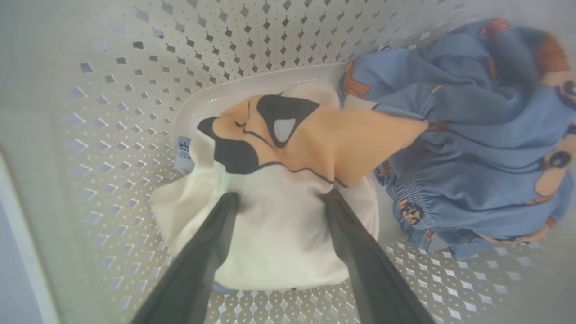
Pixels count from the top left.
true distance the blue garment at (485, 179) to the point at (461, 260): 0.091 m
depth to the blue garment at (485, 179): 0.111 m
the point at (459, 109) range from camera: 0.116 m
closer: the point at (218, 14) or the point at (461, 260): the point at (218, 14)
